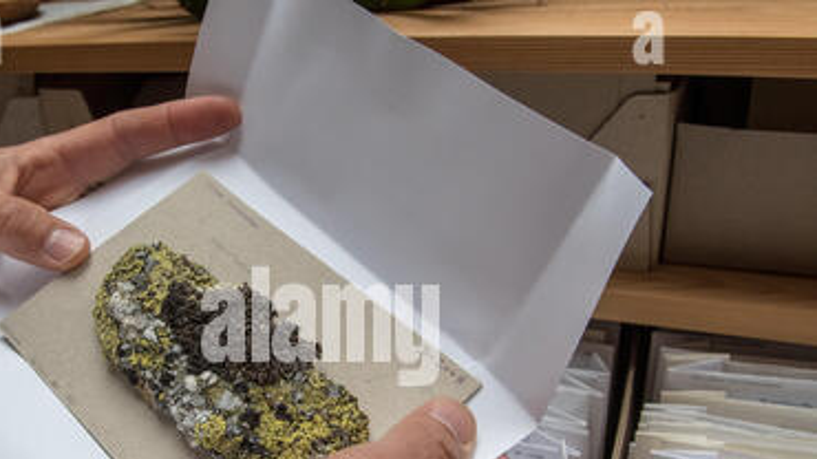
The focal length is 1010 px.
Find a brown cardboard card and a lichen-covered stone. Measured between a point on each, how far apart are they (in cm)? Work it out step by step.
Brown cardboard card: at (113, 396), depth ≈ 34.9 cm
Lichen-covered stone: at (217, 389), depth ≈ 34.4 cm
Difference in the image plane ≈ 3.7 cm
Depth difference = 34.9 − 34.4 = 0.5 cm
Straight-line distance = √(difference in the image plane² + depth difference²) = √(3.7² + 0.5²) = 3.7 cm
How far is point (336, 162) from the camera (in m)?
0.373
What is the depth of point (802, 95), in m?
0.413
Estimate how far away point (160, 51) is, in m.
0.397
